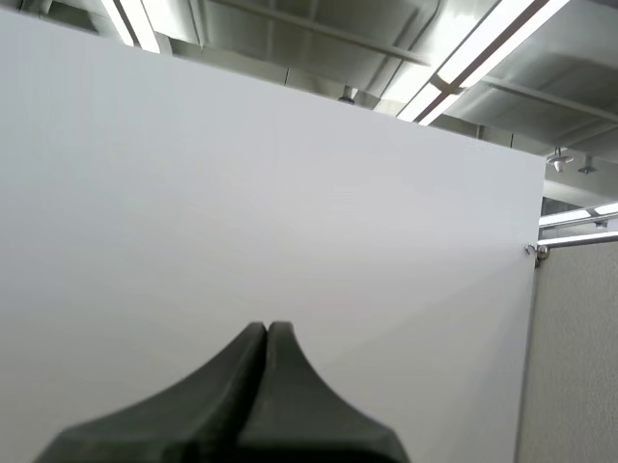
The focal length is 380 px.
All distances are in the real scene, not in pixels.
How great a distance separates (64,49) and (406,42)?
189.7 centimetres

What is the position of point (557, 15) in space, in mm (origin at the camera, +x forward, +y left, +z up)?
(1800, -1195, 1067)

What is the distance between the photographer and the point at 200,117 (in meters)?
0.54

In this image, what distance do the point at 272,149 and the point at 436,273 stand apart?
30.6cm

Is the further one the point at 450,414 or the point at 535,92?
the point at 535,92

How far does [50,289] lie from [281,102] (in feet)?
1.34

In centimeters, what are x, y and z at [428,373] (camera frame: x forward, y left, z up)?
(53.6, -16.8, -20.0)

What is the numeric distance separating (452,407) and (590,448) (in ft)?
0.52

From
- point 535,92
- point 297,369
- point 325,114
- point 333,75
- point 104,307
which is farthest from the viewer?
point 333,75

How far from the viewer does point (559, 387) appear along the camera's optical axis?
0.50m

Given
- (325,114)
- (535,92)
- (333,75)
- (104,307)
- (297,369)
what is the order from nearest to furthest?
1. (297,369)
2. (104,307)
3. (325,114)
4. (535,92)
5. (333,75)

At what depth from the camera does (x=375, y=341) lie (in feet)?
1.75

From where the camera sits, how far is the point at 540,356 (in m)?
0.54

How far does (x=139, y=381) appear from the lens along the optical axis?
0.48 metres

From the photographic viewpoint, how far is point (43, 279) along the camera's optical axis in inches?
19.02

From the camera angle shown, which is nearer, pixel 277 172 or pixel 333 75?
pixel 277 172

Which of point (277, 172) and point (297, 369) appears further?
point (277, 172)

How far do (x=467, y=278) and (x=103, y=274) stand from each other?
0.52 metres

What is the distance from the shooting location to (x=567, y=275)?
0.53 metres

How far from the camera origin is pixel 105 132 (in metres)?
0.52

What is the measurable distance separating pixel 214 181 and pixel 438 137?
352mm

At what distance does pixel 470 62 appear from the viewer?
1.80m

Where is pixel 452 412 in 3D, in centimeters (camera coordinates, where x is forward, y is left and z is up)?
(53.3, -20.2, -25.5)
